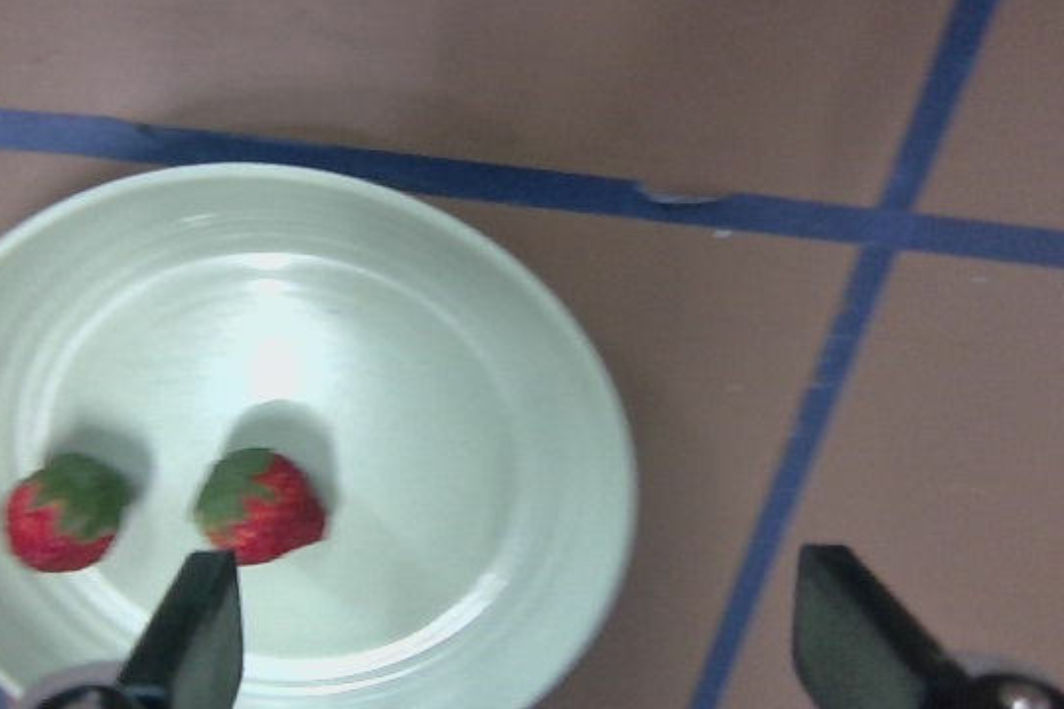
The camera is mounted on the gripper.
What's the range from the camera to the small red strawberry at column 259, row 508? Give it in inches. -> 9.5 inches
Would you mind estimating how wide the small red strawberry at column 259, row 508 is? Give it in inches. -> 1.2 inches
